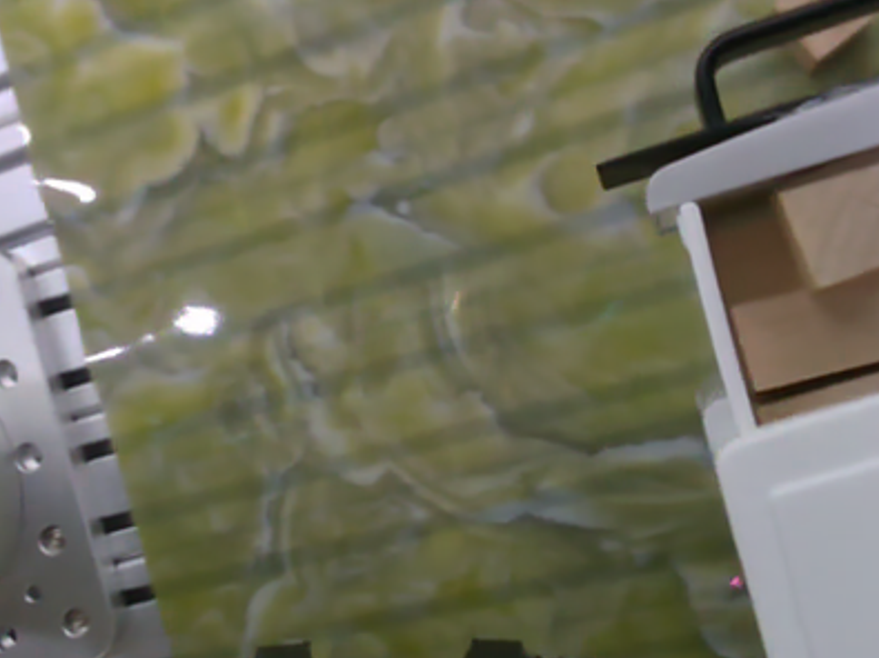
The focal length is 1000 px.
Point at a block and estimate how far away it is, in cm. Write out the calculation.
Location: (848, 210)
Opposite edges: (832, 167), (871, 269)
Apparent size = √((871 − 832)² + (269 − 167)²) = 109 px
Physical size ≈ 2.9 cm
Distance = focal length × physical size ÷ apparent size = 1000 × 2.9 ÷ 109 = 26.6 cm
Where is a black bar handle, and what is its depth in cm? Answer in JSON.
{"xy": [764, 34], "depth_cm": 28.7}
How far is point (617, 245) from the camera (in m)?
0.46
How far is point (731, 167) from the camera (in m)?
0.27
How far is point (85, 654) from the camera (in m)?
0.54
